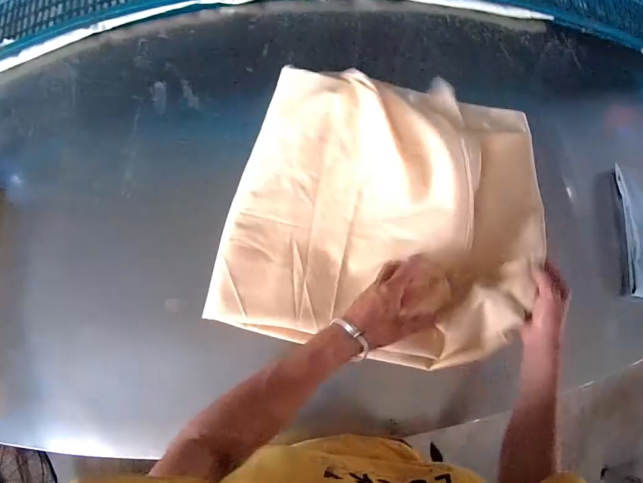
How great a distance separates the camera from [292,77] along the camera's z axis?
0.57 m

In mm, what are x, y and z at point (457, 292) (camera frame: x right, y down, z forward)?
(193, 71, 522)

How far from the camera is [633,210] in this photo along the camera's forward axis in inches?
24.15

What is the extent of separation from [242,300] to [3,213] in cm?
49.3

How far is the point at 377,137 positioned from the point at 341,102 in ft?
0.22

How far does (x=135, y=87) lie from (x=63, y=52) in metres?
0.26

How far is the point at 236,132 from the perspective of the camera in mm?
599

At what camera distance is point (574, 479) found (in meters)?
0.26

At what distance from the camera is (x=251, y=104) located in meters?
0.62

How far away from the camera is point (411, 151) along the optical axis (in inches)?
20.26

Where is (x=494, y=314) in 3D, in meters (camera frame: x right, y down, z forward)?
(0.221, 0.089, 0.450)

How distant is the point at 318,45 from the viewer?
2.197 ft

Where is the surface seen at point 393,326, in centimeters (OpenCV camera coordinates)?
(8.2, 9.5, 42.5)

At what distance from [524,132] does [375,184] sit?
0.35 meters

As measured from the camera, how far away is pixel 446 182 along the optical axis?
0.51 metres

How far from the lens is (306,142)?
519mm
